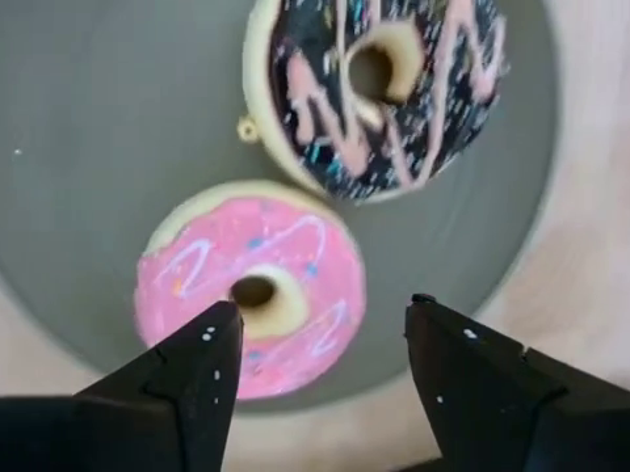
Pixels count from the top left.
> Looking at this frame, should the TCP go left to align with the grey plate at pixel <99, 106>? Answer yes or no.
yes
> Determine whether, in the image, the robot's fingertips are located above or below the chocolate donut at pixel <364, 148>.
below
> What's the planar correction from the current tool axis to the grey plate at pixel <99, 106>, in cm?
left by 7.3 and up by 4.7
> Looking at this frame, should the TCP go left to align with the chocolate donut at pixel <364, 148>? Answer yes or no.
no
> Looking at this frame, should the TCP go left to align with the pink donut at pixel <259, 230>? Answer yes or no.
yes
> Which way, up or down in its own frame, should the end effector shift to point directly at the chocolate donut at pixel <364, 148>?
up
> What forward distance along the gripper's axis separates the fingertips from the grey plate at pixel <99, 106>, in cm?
5.5
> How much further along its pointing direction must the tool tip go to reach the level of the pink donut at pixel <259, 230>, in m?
0.025
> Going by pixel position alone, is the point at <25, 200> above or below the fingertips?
above
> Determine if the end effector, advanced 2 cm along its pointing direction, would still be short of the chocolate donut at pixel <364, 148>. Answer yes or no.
yes
